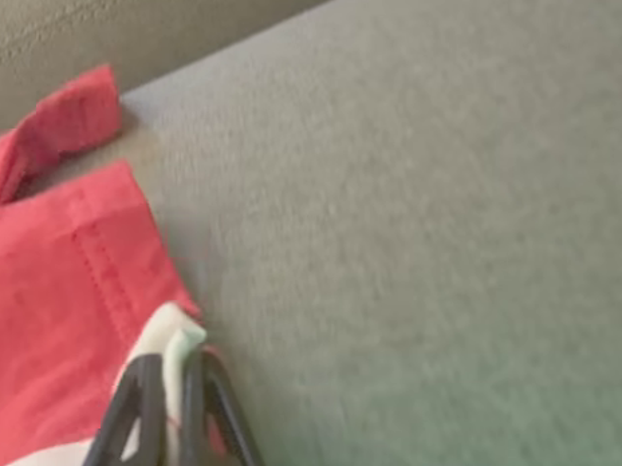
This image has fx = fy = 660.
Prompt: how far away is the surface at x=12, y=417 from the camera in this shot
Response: Close to 129 millimeters.

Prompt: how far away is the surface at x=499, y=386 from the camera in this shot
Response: Close to 124 millimeters.

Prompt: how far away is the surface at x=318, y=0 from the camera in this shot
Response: Close to 398 millimeters.

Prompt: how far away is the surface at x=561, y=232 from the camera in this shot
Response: Close to 144 millimeters.

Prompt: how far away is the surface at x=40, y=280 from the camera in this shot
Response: Close to 147 millimeters.

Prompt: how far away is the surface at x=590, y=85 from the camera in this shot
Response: Close to 172 millimeters.

